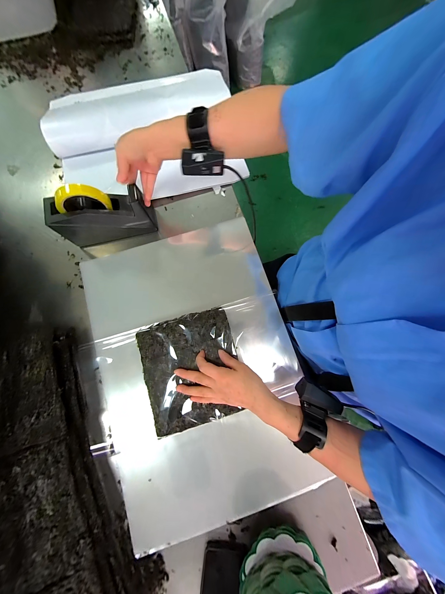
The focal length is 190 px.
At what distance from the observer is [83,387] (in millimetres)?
397

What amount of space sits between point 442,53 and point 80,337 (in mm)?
601

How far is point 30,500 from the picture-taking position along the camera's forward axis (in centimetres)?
32.3

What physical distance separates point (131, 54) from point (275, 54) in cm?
142.3

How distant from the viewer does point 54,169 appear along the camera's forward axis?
51.3 centimetres

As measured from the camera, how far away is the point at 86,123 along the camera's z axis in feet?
1.59

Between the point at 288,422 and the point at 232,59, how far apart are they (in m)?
1.82

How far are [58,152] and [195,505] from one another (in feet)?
2.91

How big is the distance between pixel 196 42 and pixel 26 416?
5.253ft

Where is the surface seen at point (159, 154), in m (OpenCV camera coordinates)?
(-0.110, -0.248, 0.334)

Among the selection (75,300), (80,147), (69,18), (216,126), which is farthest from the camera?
(69,18)

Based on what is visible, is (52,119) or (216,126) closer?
(216,126)

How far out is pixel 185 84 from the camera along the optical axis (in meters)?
0.50

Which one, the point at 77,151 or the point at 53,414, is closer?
the point at 53,414

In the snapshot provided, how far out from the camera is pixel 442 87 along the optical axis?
0.13 m

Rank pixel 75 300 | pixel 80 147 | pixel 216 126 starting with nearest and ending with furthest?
pixel 216 126 < pixel 75 300 < pixel 80 147

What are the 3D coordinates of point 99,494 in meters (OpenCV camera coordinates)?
(-0.239, 0.382, 0.371)

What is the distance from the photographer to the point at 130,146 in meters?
0.31

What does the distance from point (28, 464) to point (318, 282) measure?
61.0 centimetres

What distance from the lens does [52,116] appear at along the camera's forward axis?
484 mm

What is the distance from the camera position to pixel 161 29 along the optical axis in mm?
606

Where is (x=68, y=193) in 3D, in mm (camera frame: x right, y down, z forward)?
(-286, -192, 357)
